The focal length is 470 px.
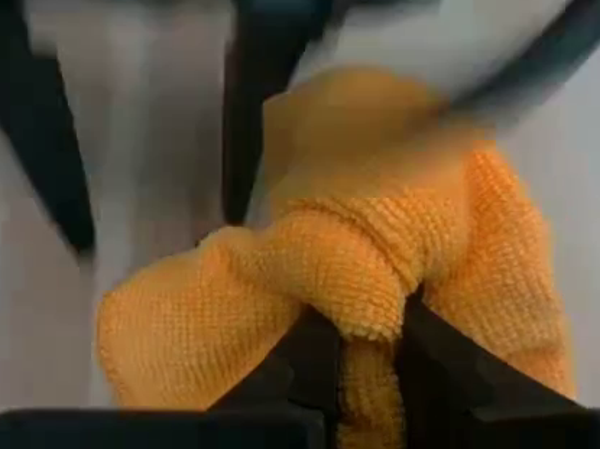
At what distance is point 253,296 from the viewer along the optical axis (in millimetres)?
109

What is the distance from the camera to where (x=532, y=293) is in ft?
0.338

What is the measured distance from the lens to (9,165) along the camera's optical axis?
0.234 m

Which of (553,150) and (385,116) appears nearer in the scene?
(385,116)

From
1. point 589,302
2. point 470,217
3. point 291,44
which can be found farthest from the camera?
point 589,302

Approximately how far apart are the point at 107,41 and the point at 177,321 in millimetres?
213

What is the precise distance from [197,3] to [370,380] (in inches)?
10.19

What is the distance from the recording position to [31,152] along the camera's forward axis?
132 mm

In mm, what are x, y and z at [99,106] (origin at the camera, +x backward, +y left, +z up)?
(-250, 106, 62)

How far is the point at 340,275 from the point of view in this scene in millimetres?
93

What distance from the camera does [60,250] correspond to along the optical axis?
0.222m

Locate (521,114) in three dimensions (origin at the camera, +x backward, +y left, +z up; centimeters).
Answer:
(-27.1, -13.0, 6.4)

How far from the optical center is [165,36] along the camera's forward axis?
26.7cm

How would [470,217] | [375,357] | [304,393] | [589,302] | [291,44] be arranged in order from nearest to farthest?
1. [304,393]
2. [375,357]
3. [470,217]
4. [291,44]
5. [589,302]

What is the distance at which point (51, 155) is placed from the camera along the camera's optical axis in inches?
5.37

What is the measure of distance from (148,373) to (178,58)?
7.93 inches

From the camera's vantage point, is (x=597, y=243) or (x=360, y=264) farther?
(x=597, y=243)

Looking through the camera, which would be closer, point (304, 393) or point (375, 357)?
point (304, 393)

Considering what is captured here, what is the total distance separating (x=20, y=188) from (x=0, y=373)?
87mm

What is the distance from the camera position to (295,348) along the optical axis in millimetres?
75

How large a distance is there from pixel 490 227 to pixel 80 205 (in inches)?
4.71

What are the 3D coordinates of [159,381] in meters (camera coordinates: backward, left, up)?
(-0.110, 0.033, -0.037)

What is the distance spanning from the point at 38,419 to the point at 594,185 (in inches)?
11.54
